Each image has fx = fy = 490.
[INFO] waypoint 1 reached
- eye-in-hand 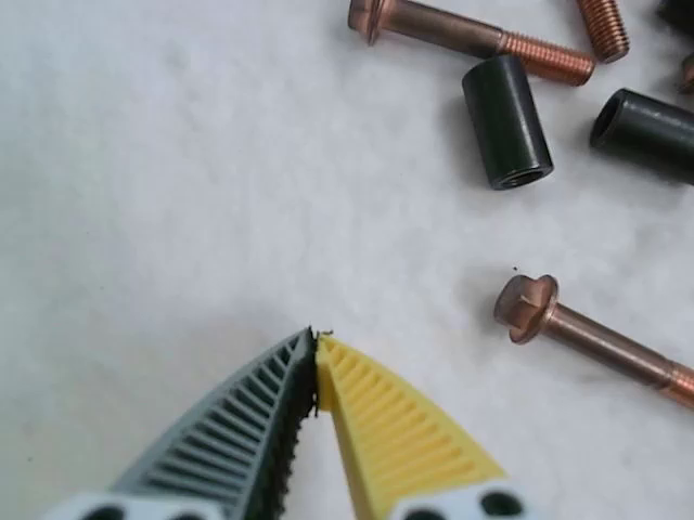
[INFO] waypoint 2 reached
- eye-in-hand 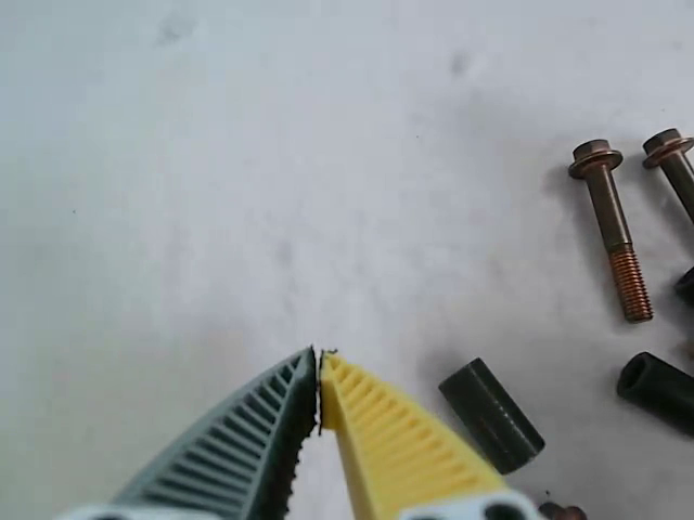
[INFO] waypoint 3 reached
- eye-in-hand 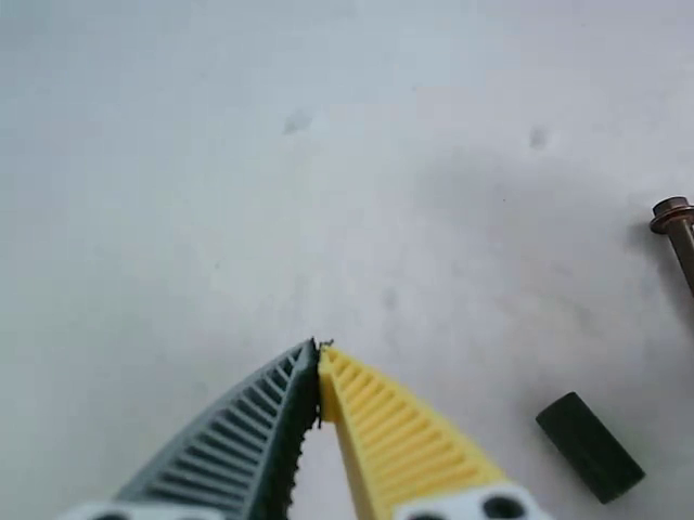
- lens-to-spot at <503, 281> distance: 0.221 meters.
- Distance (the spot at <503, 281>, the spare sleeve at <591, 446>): 0.077 meters.
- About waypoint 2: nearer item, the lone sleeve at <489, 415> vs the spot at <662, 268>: The lone sleeve at <489, 415>.
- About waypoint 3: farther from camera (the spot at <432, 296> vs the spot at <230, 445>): The spot at <432, 296>.
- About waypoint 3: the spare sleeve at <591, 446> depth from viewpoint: 0.167 meters.
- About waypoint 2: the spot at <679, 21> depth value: 0.216 meters.
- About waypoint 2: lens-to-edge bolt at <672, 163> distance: 0.183 meters.
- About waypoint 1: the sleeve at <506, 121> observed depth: 0.130 meters.
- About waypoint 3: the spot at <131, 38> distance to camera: 0.373 meters.
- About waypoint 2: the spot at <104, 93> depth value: 0.208 meters.
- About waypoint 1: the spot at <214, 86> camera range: 0.150 meters.
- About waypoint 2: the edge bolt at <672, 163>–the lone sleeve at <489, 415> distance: 0.119 meters.
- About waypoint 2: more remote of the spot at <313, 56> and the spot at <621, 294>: The spot at <313, 56>.
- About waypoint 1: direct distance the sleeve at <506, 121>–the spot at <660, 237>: 0.055 meters.
